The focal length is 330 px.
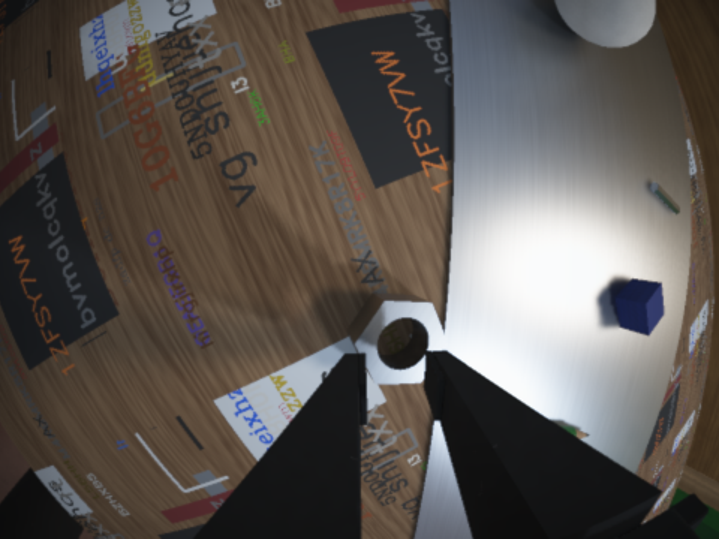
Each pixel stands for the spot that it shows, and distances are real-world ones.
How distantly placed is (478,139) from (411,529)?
0.709 feet

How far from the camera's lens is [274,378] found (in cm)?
12.5

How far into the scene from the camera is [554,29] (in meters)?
0.138

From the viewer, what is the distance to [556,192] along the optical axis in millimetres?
146

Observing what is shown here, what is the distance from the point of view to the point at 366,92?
0.122 m

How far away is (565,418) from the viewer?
0.167 m

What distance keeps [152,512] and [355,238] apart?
180mm

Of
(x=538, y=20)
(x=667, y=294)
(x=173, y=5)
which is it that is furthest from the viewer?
(x=667, y=294)

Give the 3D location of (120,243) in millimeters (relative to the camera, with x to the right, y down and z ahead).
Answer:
(-94, -10, 106)

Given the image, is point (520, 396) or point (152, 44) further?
point (520, 396)

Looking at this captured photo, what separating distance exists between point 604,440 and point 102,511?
352 millimetres

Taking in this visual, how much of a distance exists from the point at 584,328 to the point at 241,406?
0.188m

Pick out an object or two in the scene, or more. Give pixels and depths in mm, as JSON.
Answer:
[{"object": "nut", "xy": [412, 352], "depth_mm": 129}, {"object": "block", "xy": [640, 306], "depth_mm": 147}]

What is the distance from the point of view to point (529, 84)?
5.38 inches

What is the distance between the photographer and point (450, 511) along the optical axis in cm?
15.4

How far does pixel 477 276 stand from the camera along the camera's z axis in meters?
0.139

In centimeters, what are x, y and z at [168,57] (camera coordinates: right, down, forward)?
(-8.1, -8.8, 10.1)

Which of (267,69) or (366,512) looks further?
(366,512)
